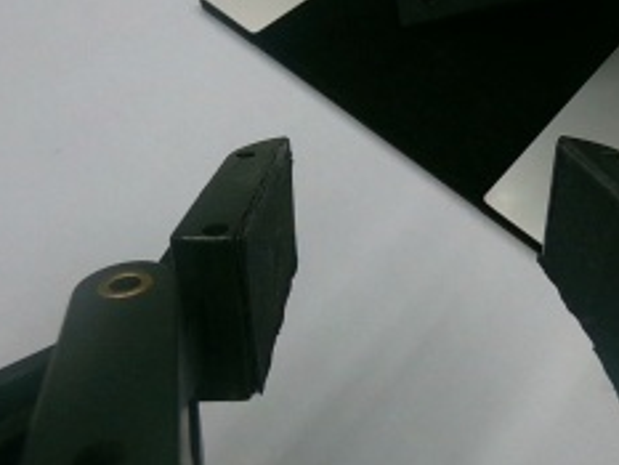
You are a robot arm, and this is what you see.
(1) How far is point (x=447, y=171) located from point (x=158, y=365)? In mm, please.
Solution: 140 mm.
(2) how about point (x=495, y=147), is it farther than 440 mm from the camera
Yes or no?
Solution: No.
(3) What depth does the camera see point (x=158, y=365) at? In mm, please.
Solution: 66 mm.
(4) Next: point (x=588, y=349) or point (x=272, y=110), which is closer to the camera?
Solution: Point (x=588, y=349).
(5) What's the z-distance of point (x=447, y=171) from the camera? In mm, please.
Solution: 186 mm.
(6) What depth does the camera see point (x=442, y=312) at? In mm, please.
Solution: 164 mm.
